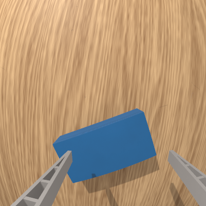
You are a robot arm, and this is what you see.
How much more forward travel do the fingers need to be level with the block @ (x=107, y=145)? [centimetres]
3.5
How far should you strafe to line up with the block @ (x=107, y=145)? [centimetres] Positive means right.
-1.3
